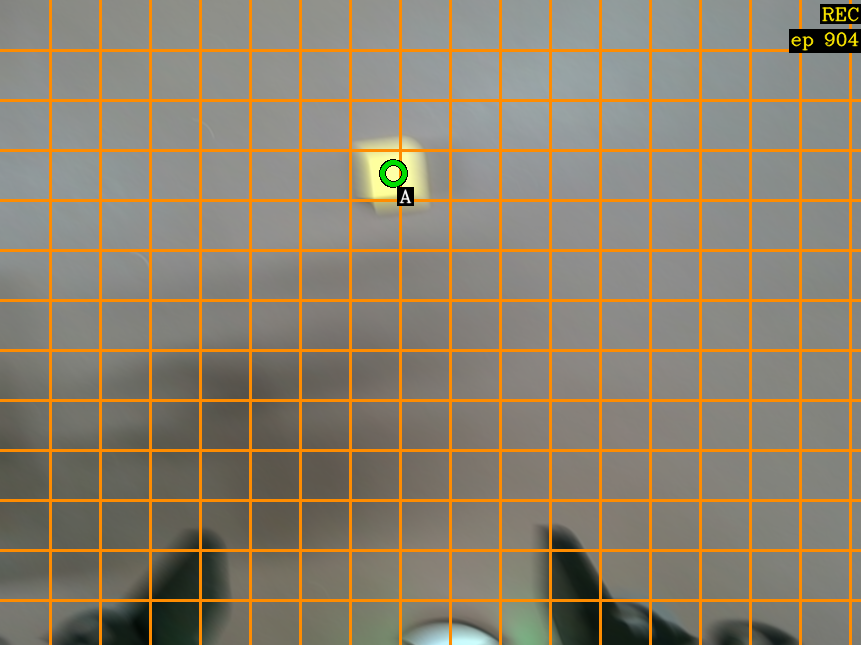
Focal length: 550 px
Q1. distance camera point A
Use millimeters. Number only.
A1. 492

